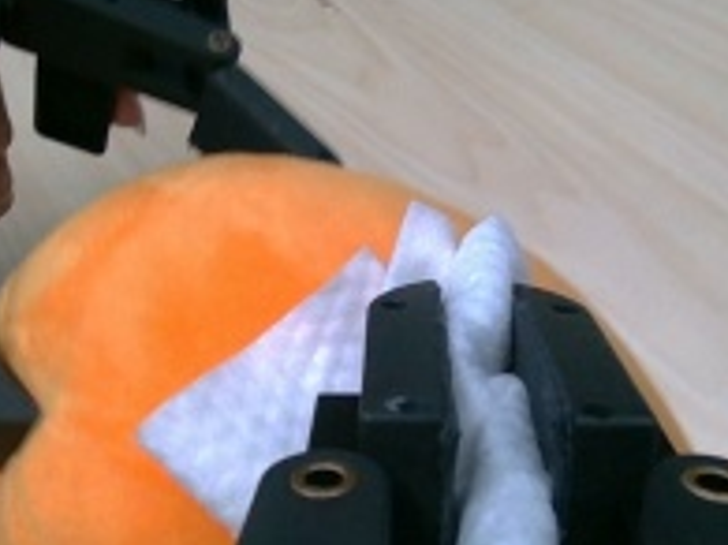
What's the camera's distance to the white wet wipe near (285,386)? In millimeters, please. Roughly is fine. 104 mm
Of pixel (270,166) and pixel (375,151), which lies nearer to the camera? pixel (270,166)
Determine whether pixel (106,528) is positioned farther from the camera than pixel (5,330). no
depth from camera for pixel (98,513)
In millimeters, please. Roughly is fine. 102 mm
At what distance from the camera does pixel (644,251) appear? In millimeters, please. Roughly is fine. 262 mm
